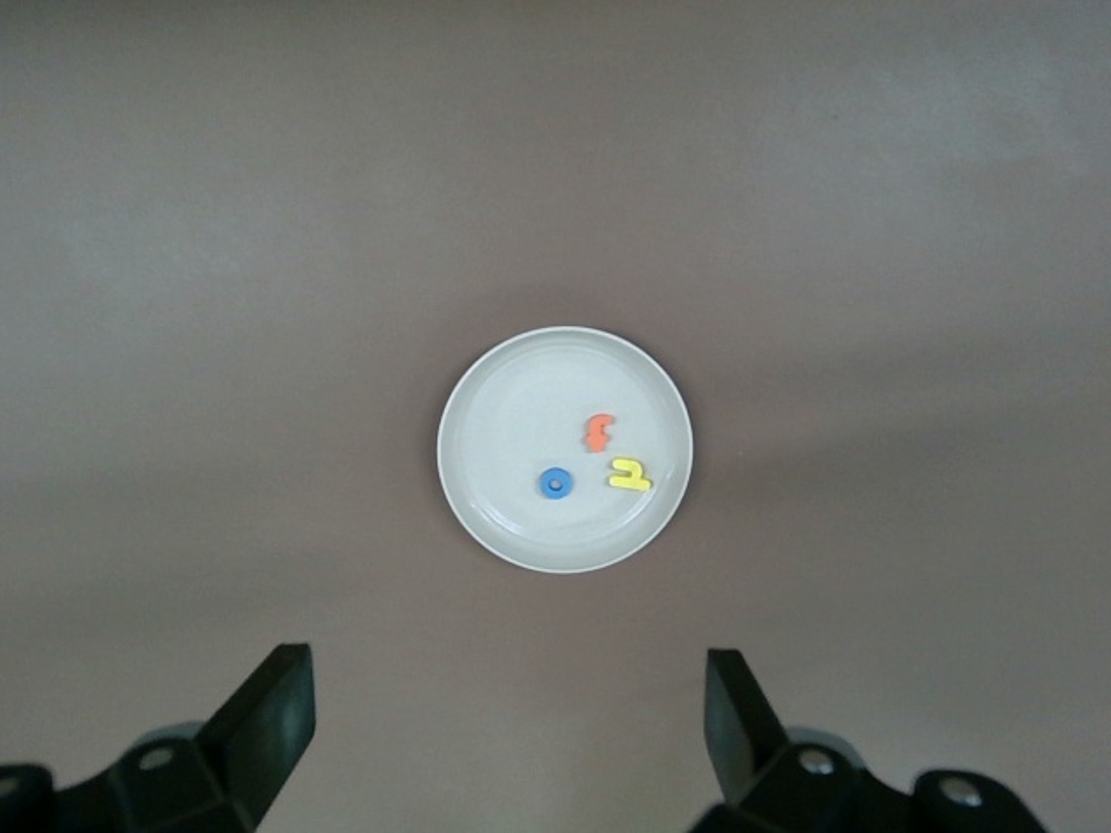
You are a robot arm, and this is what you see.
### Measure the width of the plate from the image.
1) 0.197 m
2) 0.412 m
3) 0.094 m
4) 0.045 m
1

